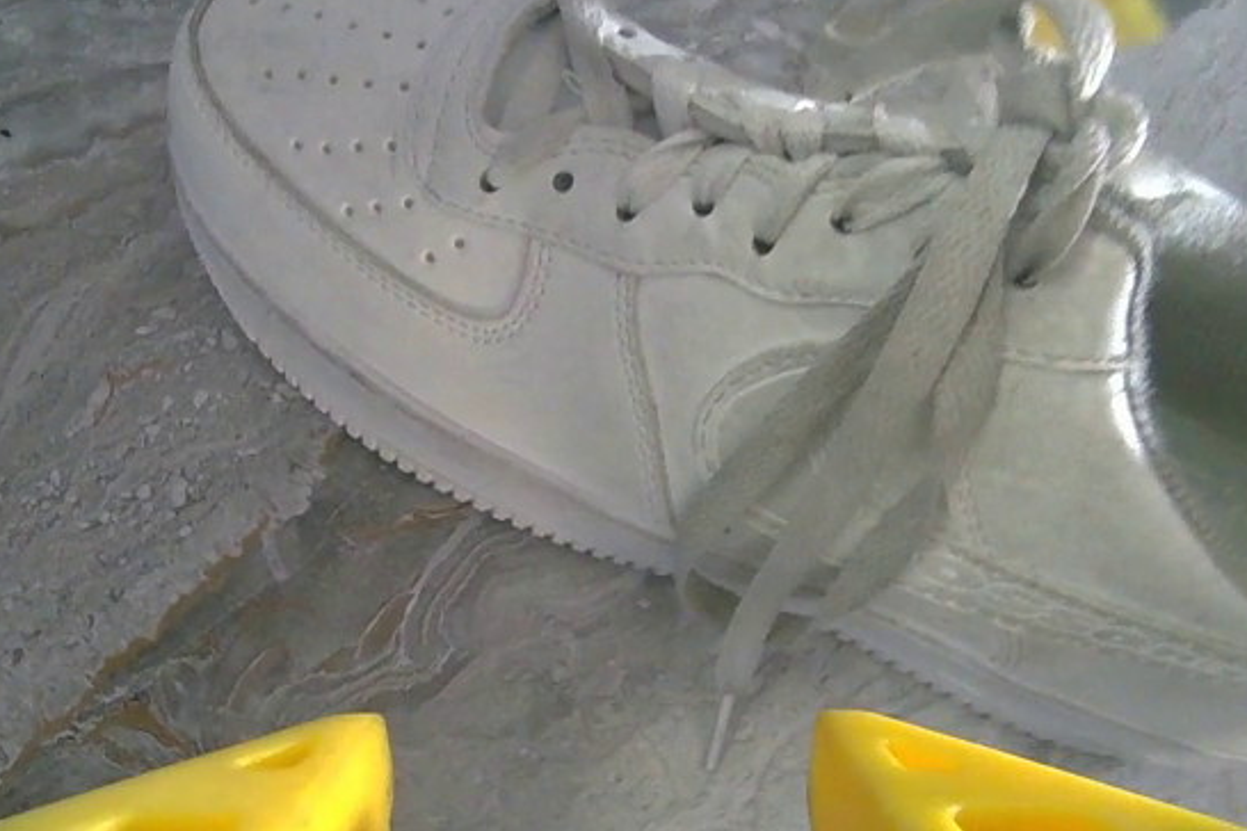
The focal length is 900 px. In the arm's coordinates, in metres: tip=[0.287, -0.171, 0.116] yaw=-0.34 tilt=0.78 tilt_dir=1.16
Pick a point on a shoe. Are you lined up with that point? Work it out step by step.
Shoe: at (855, 366)
Where the gripper would land if it went straight down: (572, 755)
Gap right in the picture ≈ 0.040 m
Gap up in the picture ≈ 0.054 m
Picture right, in the arm's axes = (cos(yaw), sin(yaw)) = (cos(-0.34), sin(-0.34)) = (0.943, -0.333)
Picture up, in the arm's axes = (-sin(yaw), cos(yaw)) = (0.333, 0.943)
Move = gap right * picture right + gap up * picture up = 0.040 * (0.943, -0.333) + 0.054 * (0.333, 0.943) = (0.056, 0.038) m
Target = tip + move = (0.287, -0.171) + (0.056, 0.038) = (0.343, -0.133) m
Distance to move = sqrt(0.056^2 + 0.038^2) = 0.068 m
Lined up (within 0.02 m)? 0.068 >= 0.02, so no
